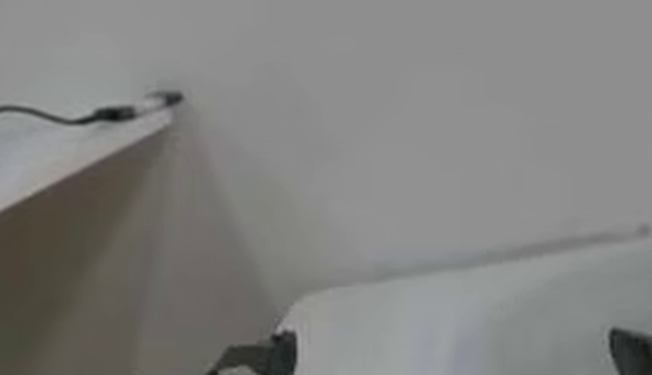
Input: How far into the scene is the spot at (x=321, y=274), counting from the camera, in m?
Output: 0.809 m.
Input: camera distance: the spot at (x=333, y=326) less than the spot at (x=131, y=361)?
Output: yes
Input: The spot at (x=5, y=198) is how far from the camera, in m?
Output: Roughly 0.541 m from the viewpoint.
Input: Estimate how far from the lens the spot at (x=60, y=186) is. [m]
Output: Roughly 0.851 m from the viewpoint.
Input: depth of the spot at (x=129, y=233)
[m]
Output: About 0.851 m.
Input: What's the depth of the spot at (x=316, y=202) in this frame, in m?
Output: The depth is 0.789 m.
